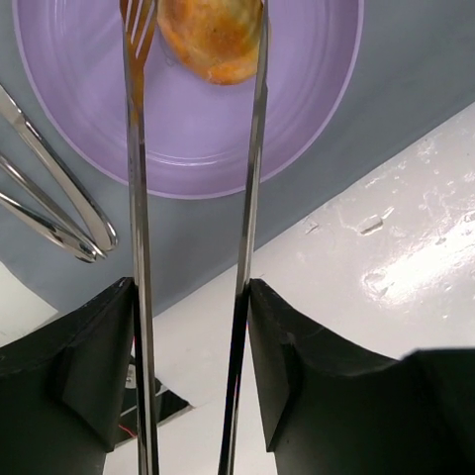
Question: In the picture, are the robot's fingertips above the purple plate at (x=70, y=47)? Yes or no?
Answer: No.

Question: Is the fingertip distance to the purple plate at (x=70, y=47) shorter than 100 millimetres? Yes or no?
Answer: no

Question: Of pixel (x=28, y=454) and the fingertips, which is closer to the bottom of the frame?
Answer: Pixel (x=28, y=454) is closer to the bottom edge than the fingertips.

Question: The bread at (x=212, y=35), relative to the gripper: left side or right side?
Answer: Easy: right.

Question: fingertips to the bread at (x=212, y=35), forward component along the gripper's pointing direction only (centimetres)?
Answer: Roughly 12.9 centimetres ahead of the tips.

